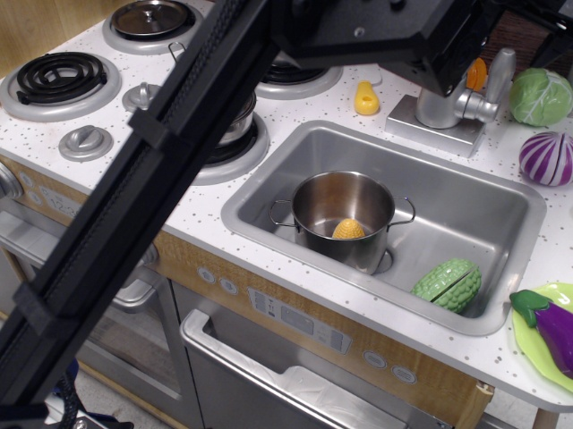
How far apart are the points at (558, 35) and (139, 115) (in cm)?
39.9
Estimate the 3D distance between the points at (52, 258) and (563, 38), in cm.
43.8
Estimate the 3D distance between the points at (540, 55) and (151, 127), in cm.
41.6
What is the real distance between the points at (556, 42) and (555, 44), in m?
0.002
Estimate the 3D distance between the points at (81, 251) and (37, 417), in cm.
6.7
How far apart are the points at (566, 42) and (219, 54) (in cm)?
38.6
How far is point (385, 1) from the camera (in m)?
0.18
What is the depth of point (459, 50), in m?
0.20
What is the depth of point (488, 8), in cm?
46.5
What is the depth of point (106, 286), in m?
0.19
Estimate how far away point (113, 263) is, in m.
0.19
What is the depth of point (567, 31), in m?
0.45
